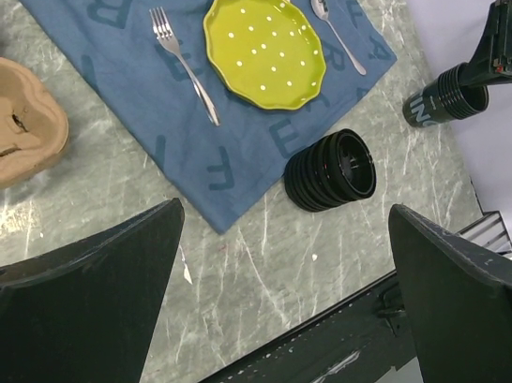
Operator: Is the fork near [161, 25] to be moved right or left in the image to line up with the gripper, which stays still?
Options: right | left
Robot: right
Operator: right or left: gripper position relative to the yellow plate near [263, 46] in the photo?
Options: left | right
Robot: right
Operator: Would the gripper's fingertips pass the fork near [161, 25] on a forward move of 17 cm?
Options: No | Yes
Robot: No
